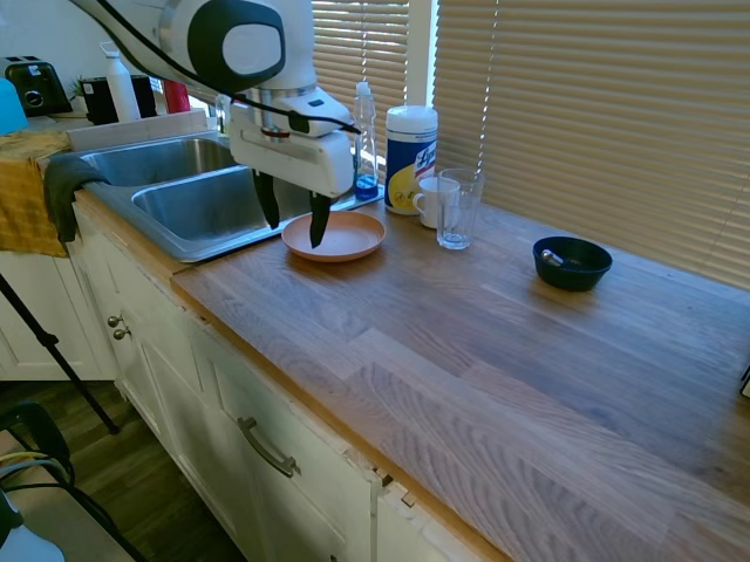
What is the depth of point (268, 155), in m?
0.619
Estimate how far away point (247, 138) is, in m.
0.633
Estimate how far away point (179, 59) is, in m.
0.452
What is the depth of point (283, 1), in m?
0.482
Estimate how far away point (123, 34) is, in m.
0.481
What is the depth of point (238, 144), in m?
0.647
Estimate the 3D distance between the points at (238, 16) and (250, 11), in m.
0.016
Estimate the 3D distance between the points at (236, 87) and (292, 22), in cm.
10.0
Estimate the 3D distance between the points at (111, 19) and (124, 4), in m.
0.020
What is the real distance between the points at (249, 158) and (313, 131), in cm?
15.5
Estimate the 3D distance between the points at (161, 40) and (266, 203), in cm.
26.3
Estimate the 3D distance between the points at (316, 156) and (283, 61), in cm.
11.6
